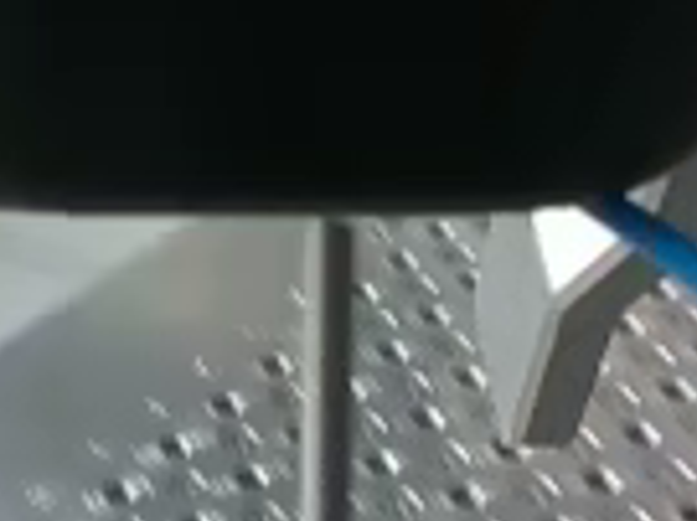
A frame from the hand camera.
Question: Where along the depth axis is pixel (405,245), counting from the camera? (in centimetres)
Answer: 42.8 cm.

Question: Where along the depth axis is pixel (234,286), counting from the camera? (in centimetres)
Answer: 40.8 cm.

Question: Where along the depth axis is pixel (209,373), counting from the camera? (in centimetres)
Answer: 37.0 cm.

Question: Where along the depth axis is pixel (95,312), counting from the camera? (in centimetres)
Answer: 39.6 cm.

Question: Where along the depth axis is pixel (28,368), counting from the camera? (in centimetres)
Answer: 37.2 cm.

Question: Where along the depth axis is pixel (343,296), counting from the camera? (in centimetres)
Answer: 23.0 cm.

